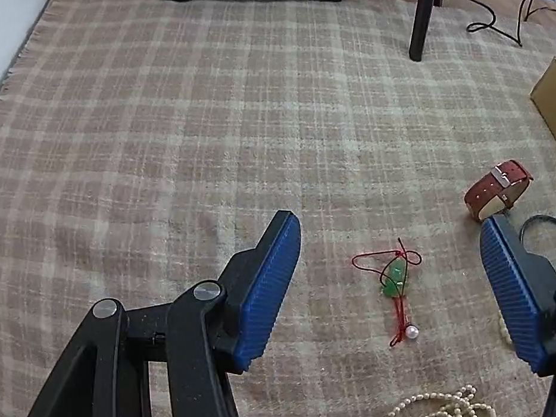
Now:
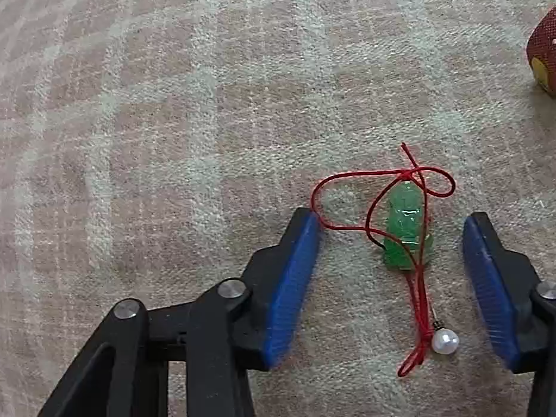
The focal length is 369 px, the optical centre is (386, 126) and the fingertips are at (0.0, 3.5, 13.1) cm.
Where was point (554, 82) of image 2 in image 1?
[476, 215]
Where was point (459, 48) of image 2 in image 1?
[430, 191]
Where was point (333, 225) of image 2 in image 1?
[362, 272]
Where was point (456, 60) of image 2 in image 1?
[428, 198]
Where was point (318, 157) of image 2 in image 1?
[355, 239]
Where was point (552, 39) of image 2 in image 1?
[476, 195]
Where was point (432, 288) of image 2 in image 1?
[406, 307]
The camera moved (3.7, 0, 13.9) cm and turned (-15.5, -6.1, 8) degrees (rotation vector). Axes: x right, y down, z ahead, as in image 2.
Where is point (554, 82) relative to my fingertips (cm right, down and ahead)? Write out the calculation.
Match in image 1: (476, 215)
Lens distortion: too large to triangulate
Depth ≈ 13.2 cm
Right of the camera ≈ 6.5 cm
Down from the camera ≈ -1.7 cm
Offset = (right, down, depth) - fingertips = (6.5, -1.7, 13.2) - (0.0, 3.5, 13.1) = (6.5, -5.2, 0.1) cm
Between the fingers? no
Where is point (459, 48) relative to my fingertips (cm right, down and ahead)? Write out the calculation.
Match in image 1: (430, 191)
Lens distortion: too large to triangulate
Depth ≈ 15.5 cm
Right of the camera ≈ 3.2 cm
Down from the camera ≈ -3.4 cm
Offset = (right, down, depth) - fingertips = (3.2, -3.4, 15.5) - (0.0, 3.5, 13.1) = (3.2, -6.9, 2.4) cm
Between the fingers? no
